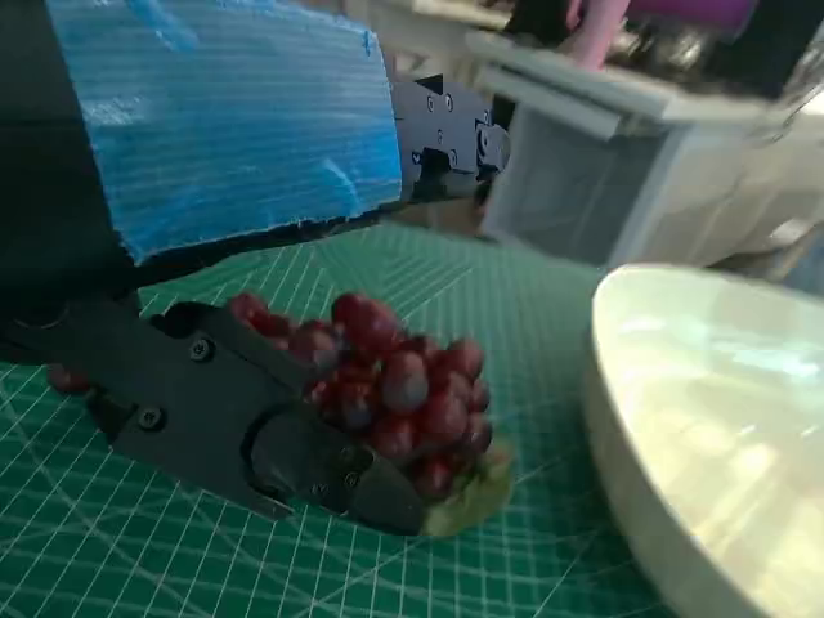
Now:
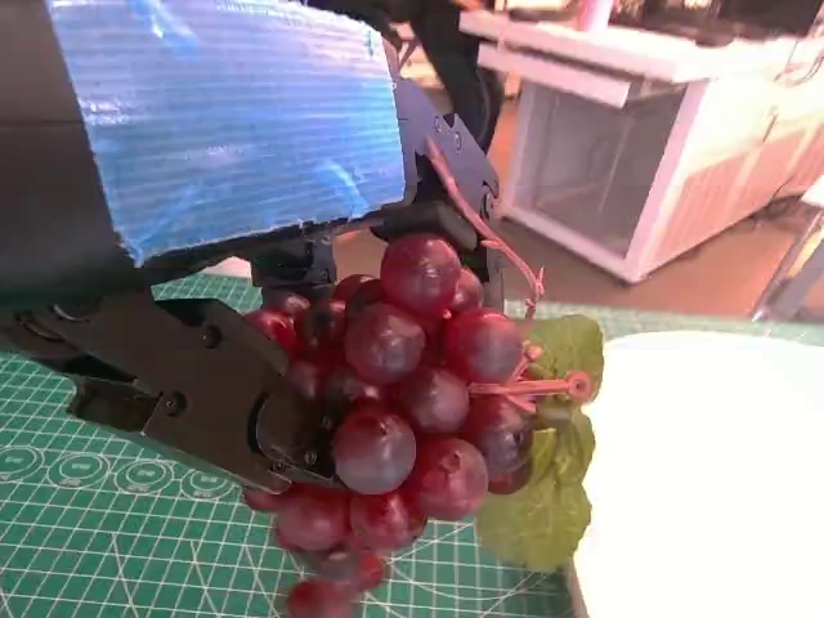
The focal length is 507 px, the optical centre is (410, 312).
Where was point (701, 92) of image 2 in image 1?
[682, 136]
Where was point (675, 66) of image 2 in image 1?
[663, 105]
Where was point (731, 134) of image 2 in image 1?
[705, 182]
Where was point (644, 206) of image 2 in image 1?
[620, 238]
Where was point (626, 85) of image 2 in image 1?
[615, 119]
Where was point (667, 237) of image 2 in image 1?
hidden
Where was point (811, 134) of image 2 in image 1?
[773, 196]
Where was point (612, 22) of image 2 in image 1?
[607, 61]
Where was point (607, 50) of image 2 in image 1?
[600, 85]
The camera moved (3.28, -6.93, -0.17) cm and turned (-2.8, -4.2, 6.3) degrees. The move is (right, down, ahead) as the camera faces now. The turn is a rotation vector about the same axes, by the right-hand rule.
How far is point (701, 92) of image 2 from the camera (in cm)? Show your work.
In image 1: (682, 136)
Lens distortion: small
Corrected for the turn = (682, 136) rotated by (2.8, 4.2, -6.3) degrees = (714, 66)
Disparity in y = 66 - 92 = -26 px
Pixels from centre = 66 - 312 = -246 px
Depth = (focal length * move down - pixels from centre * move ahead) / disparity = (507 * (-6.93) - (-246) * (-0.17)) / (-26) = (-3513.51 - 41.82) / (-26) = -3555.33 / (-26) = 136.7 cm
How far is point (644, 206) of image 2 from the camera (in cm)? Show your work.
In image 1: (620, 238)
Lens distortion: small
Corrected for the turn = (620, 238) rotated by (2.8, 4.2, -6.3) degrees = (656, 184)
Disparity in y = 184 - 206 = -22 px
Pixels from centre = 184 - 312 = -128 px
Depth = (focal length * move down - pixels from centre * move ahead) / disparity = (507 * (-6.93) - (-128) * (-0.17)) / (-22) = (-3513.51 - 21.76) / (-22) = -3535.27 / (-22) = 160.7 cm
